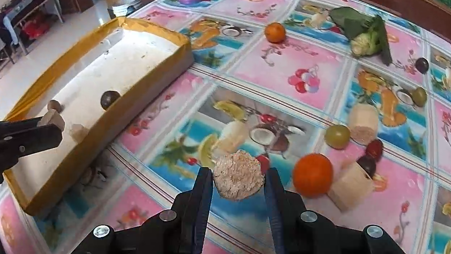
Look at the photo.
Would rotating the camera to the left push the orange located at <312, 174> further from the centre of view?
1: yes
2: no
1
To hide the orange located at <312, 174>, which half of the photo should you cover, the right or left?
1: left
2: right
2
